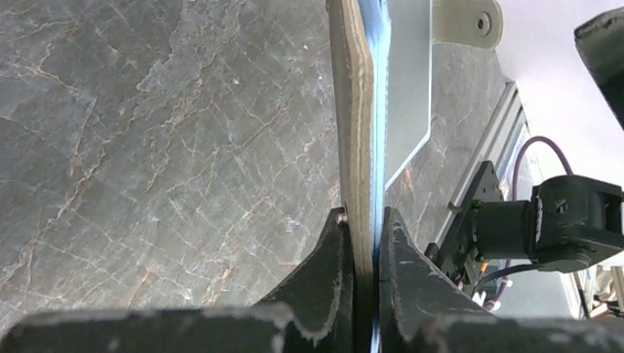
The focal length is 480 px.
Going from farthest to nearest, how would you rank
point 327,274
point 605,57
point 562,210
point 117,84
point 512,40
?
1. point 512,40
2. point 562,210
3. point 117,84
4. point 605,57
5. point 327,274

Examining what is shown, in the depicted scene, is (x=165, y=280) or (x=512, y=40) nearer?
(x=165, y=280)

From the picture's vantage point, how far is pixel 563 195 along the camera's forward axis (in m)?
0.422

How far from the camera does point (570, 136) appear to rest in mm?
704

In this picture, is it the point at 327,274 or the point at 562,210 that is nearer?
the point at 327,274

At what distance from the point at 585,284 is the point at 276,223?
930mm

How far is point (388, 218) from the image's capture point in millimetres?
129

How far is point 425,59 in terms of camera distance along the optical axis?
0.187 m

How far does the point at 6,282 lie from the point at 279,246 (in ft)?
0.464

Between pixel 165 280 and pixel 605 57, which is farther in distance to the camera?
pixel 165 280

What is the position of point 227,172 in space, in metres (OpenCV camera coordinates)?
(-0.046, -0.002, 0.273)

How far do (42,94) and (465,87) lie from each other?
46.1 centimetres

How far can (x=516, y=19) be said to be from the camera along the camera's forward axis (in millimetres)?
632

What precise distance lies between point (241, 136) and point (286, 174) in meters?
0.041

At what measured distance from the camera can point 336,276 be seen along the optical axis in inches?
3.64

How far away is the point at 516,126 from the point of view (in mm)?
685

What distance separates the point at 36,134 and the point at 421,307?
0.603 feet

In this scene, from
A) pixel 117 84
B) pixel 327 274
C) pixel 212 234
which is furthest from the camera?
pixel 212 234

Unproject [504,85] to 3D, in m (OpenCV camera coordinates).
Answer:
(0.283, -0.134, 0.667)

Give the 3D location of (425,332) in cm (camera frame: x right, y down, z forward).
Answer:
(0.8, 1.1, 3.3)

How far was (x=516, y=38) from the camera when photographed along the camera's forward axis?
0.649 m

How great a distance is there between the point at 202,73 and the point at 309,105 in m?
0.087

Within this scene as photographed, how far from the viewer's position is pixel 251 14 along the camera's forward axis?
0.971 feet
